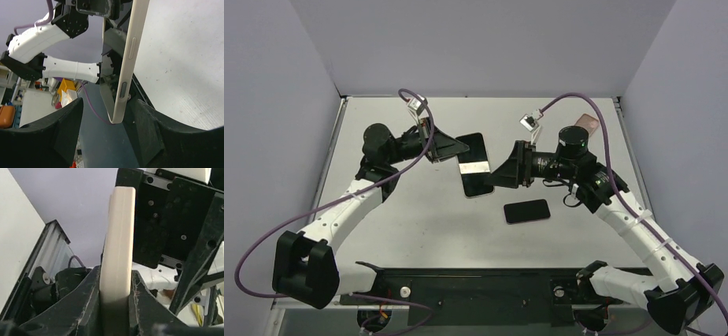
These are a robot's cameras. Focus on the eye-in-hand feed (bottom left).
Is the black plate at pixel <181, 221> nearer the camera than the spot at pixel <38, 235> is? yes
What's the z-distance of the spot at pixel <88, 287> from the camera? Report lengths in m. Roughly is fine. 0.11 m
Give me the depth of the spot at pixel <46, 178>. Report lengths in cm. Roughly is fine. 79 cm
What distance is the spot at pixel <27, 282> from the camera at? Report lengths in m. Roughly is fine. 0.64 m
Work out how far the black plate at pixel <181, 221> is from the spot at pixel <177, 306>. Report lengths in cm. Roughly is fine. 8 cm
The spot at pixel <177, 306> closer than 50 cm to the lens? yes
